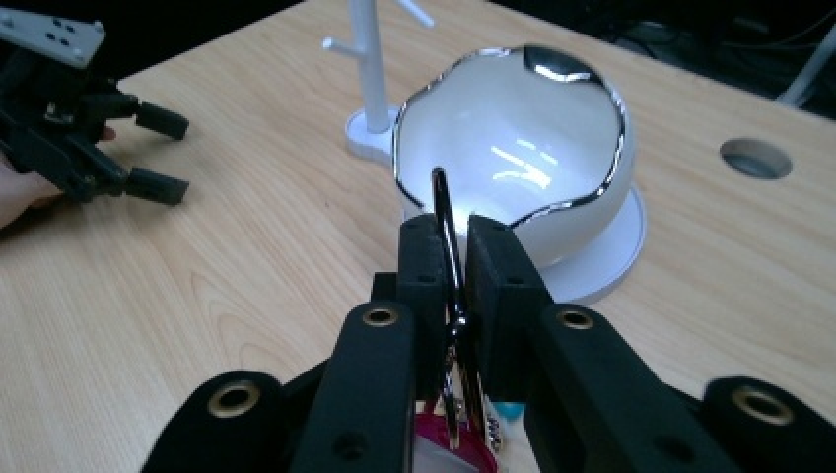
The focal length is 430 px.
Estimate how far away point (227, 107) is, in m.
0.432
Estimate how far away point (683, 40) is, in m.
1.629
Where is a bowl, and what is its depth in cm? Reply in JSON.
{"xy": [517, 121], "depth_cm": 30.1}
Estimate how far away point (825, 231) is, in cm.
29.0
